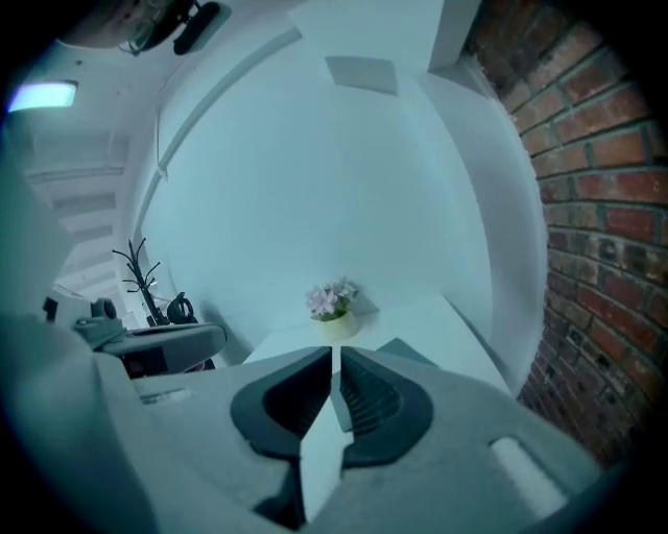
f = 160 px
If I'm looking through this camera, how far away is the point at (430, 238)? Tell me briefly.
I'd estimate 477 millimetres.

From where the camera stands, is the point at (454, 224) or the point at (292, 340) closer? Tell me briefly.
It's the point at (454, 224).

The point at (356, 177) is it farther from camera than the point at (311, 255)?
Nope

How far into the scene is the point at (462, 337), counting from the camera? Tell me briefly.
Maybe 301 millimetres.

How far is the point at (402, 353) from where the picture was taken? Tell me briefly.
I'd say 352 millimetres.

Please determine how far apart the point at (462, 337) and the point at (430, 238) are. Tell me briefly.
Looks like 319 millimetres.

